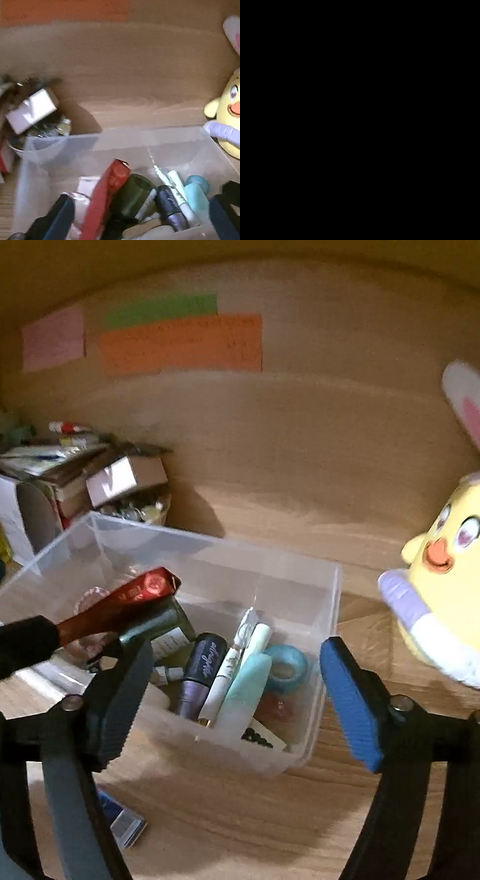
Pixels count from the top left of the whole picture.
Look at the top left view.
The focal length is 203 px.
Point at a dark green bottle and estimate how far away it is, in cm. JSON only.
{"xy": [132, 194], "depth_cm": 22.8}
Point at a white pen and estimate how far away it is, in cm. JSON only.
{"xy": [166, 178], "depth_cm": 29.8}
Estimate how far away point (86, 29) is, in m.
0.272
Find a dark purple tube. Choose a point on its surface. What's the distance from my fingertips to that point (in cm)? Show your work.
Where the fingertips would meet: at (141, 197), depth: about 13.1 cm
Dark purple tube: at (169, 204), depth: about 24.5 cm
Ahead = object depth - fingertip depth = 24.5 - 13.1 = 11.4 cm
Right of the fingertips: about 3.4 cm
Down from the fingertips: about 4.1 cm
Distance = sqrt(ahead^2 + right^2 + down^2) = sqrt(11.4^2 + 3.4^2 + 4.1^2) = 12.6 cm
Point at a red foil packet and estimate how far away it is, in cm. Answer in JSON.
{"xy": [103, 197], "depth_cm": 21.7}
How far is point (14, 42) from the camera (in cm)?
24.3
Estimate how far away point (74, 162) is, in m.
0.279
